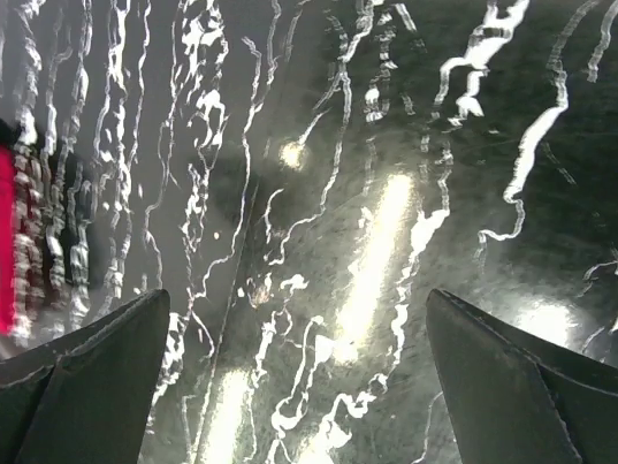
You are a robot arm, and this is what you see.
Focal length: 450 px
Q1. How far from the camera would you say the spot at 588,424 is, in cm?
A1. 7 cm

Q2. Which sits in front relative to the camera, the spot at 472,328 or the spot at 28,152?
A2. the spot at 472,328

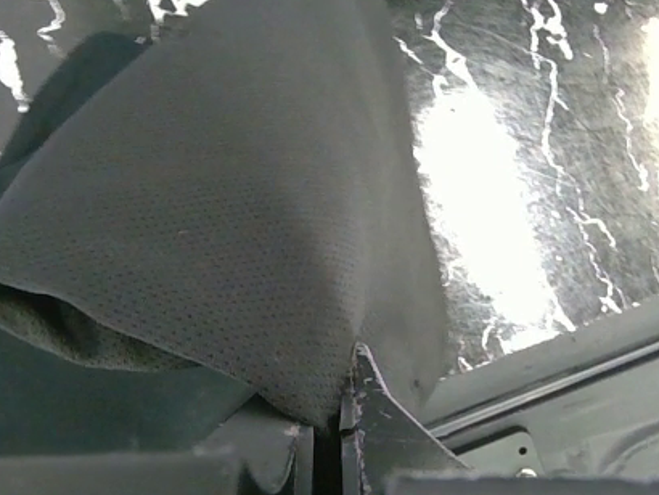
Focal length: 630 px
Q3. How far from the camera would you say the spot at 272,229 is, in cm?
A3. 12 cm

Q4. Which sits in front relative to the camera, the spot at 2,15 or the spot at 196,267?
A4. the spot at 196,267

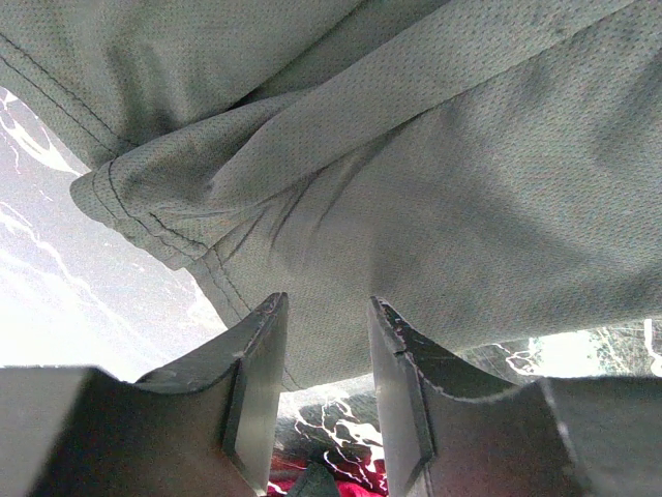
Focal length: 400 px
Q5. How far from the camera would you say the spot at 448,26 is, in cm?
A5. 9 cm

